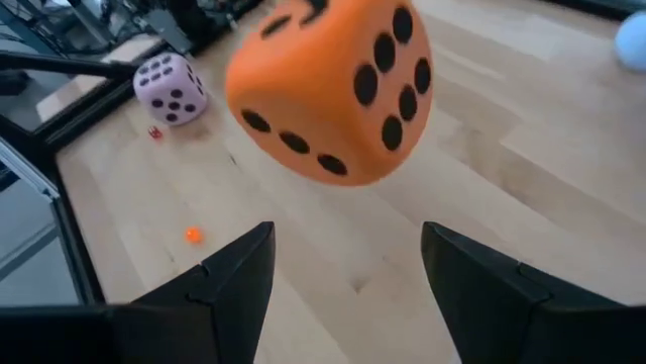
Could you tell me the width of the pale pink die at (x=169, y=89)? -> 8.5 cm
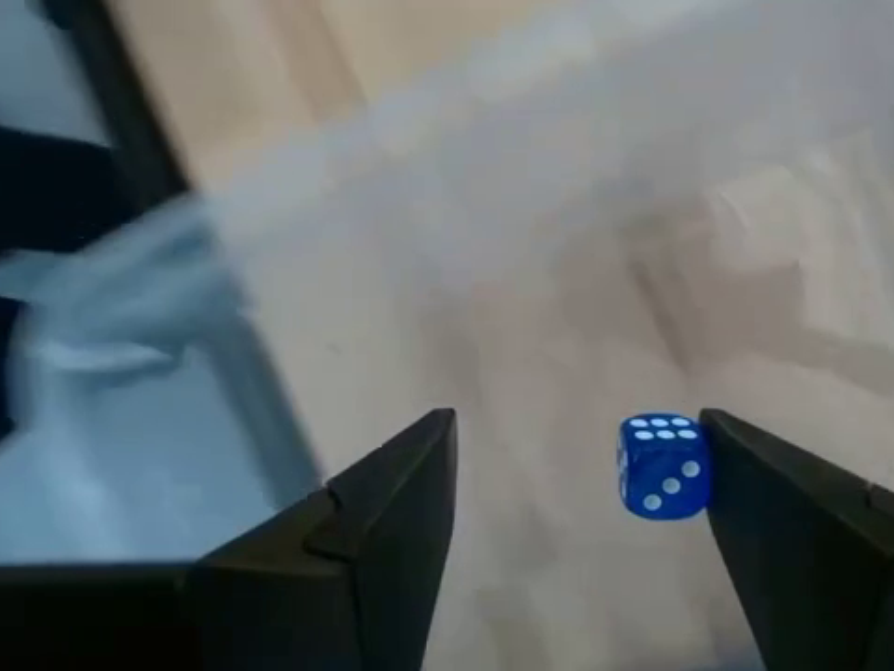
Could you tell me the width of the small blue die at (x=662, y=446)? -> 1.5 cm
